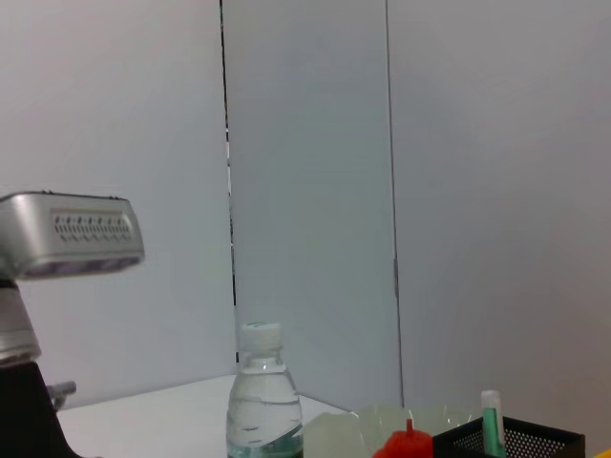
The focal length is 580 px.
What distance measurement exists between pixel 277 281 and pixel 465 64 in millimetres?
466

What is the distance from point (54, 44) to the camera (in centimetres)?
87.2

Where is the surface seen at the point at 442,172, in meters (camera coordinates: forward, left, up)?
(0.650, -0.146, 0.066)

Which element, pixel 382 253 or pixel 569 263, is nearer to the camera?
pixel 569 263

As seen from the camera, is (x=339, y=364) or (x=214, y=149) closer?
(x=339, y=364)

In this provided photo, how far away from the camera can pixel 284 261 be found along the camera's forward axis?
919 millimetres

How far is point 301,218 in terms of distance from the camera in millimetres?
874

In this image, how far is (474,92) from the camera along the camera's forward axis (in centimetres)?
61.1

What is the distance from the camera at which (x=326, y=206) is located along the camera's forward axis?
0.82 m

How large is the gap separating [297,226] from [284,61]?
0.25 meters

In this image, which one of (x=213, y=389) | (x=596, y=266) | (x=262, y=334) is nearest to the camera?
(x=262, y=334)

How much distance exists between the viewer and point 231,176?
3.413 feet

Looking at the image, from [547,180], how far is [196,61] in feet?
2.21

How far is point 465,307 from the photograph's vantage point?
63.6cm

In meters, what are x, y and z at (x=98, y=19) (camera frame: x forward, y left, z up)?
(0.912, 0.333, 0.330)

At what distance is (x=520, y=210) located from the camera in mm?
573

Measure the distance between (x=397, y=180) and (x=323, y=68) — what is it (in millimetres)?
217

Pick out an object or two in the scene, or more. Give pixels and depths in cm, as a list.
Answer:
- pen holder (520, 442): 42.1 cm
- bottle (259, 401): 45.2 cm
- glue (490, 417): 42.0 cm
